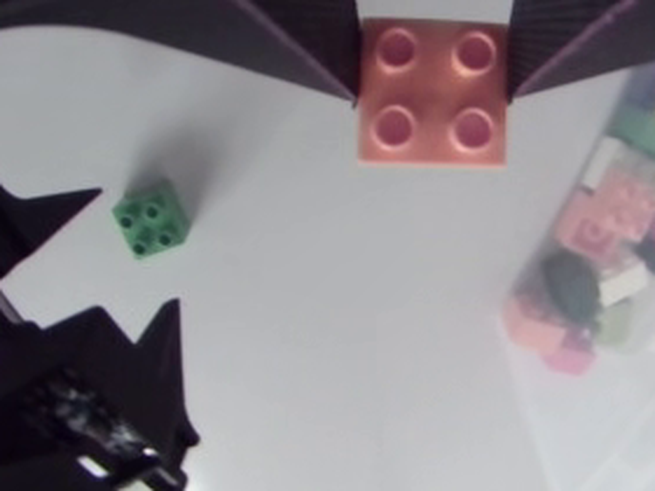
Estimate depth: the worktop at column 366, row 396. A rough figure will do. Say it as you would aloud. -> three hundred fifty millimetres
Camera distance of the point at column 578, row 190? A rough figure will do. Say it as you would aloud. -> two hundred eighty millimetres
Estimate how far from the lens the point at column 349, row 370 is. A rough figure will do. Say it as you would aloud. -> three hundred thirty-nine millimetres
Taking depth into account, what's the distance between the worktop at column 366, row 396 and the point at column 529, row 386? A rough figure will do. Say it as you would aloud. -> one hundred twenty-four millimetres
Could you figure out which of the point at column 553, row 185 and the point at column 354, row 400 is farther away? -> the point at column 354, row 400
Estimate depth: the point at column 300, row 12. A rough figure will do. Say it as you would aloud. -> sixty-eight millimetres
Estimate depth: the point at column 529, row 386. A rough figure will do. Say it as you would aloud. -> two hundred fifty-nine millimetres
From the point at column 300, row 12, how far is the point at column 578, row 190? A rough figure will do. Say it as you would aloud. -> two hundred sixty millimetres
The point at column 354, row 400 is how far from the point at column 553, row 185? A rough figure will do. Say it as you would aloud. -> one hundred ninety-two millimetres
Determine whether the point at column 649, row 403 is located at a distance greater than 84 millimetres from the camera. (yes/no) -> yes
